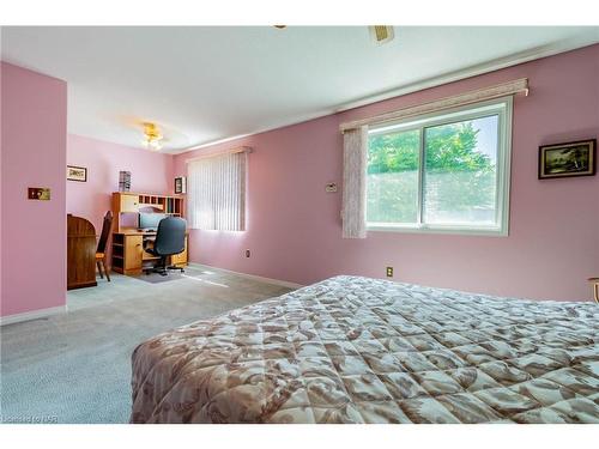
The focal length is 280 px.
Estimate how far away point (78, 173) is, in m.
4.668
